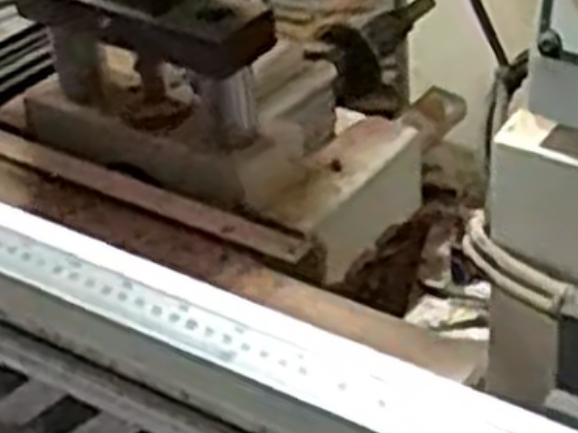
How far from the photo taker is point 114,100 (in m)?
0.96

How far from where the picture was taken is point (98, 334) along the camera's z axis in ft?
1.87

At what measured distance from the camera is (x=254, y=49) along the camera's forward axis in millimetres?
814

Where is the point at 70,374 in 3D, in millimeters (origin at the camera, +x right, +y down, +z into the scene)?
(-104, 77, 610)

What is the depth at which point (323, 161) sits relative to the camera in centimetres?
91.7

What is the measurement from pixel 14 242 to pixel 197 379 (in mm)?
121

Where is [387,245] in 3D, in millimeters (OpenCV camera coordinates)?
(87, 26, 1044)

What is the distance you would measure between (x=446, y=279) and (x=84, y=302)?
0.48 m

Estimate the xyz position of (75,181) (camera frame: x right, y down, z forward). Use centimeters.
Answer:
(-15.5, -2.7, 91.3)

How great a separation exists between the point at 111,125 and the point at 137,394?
41.0 cm

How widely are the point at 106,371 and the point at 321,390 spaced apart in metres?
0.13

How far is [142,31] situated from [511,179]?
0.41 meters

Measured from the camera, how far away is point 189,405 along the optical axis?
0.56m

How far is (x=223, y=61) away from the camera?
820mm

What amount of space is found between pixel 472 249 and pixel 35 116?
0.53 metres

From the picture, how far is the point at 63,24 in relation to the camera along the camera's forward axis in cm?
91.3

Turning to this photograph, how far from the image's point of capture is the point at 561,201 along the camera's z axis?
534 mm

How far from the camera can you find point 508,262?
0.57m
